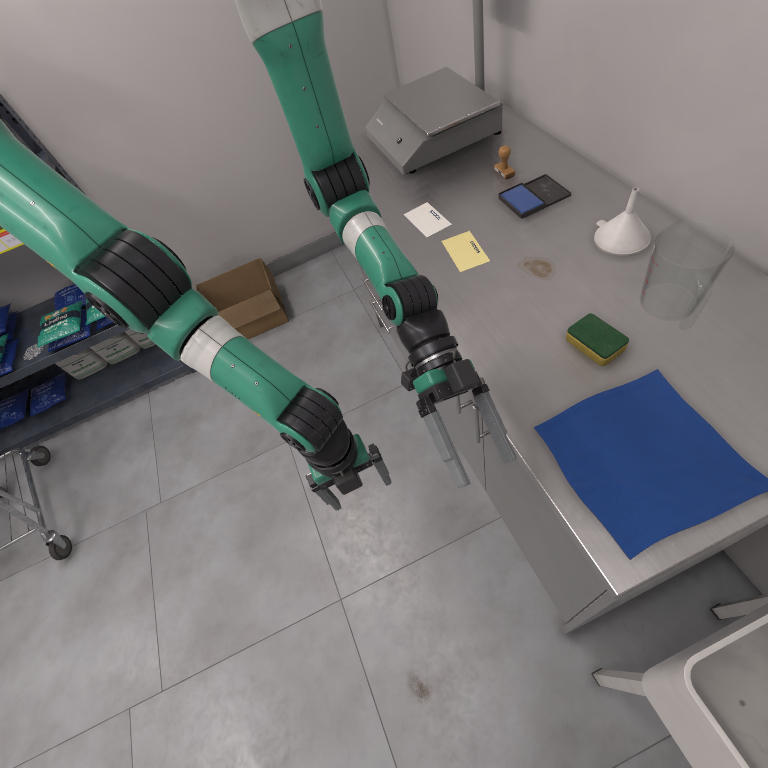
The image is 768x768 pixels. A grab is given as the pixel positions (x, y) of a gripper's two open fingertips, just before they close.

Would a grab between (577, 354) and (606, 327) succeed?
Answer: Yes

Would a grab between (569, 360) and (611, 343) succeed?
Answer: No

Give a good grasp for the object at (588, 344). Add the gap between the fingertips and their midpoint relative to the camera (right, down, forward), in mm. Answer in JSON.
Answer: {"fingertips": [[588, 362], [630, 344]], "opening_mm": 88, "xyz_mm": [429, -57, 843]}

